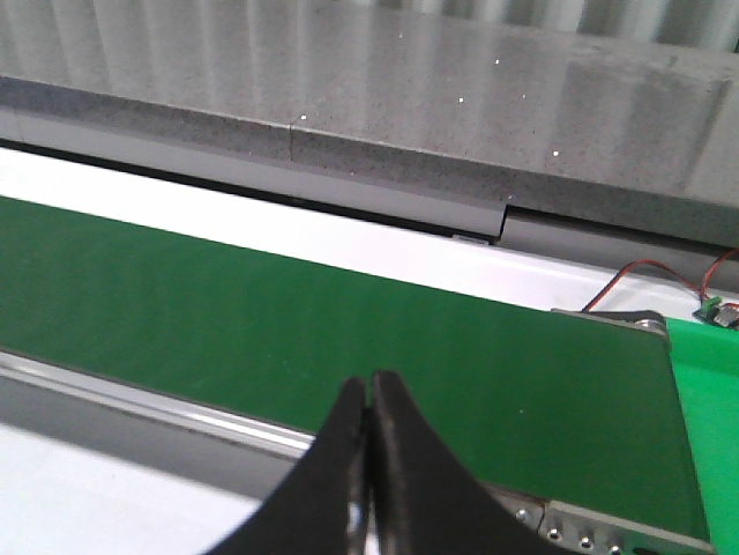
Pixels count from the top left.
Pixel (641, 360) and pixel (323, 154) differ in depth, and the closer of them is pixel (641, 360).
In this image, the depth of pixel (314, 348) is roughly 0.356 meters.
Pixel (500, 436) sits 0.310 meters from the camera.
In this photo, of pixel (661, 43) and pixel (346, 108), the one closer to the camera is pixel (346, 108).
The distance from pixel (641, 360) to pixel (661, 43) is 0.850 meters.
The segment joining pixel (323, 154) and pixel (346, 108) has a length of 0.083 meters.
